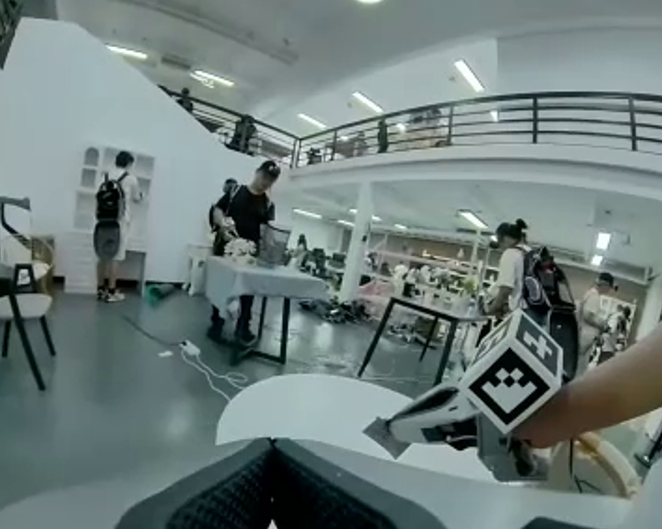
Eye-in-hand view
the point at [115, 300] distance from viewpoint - 2.7 m
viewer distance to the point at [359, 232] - 5.4 m
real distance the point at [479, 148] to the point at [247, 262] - 3.8 m
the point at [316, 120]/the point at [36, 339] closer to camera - The point at [36, 339]
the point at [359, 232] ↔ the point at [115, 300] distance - 4.2 m
